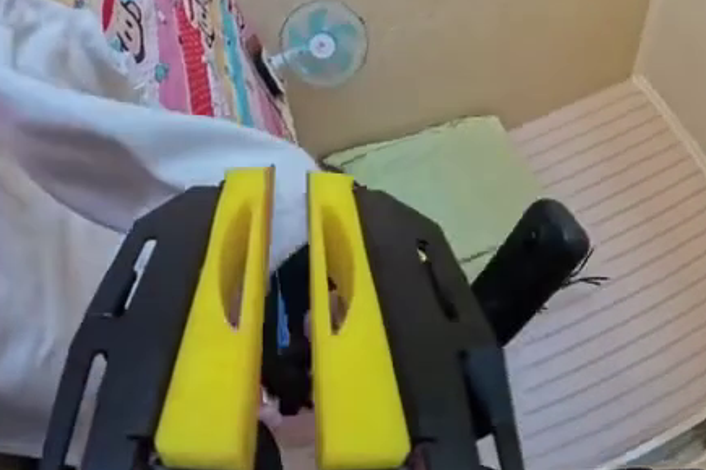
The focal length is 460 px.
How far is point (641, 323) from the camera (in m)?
2.074
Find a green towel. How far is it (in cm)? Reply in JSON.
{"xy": [469, 180], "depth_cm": 254.4}
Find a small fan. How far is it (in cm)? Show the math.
Position in the image: (323, 39)
Edges: (305, 83), (341, 3)
Span in the image = √((341 - 305)² + (83 - 3)²) = 88 px
Actual span ≈ 36.2 cm
Depth = focal length × actual span / span in the image = 460 × 36.2 / 88 = 189.2 cm
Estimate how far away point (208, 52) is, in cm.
127.5
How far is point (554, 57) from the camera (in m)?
2.496
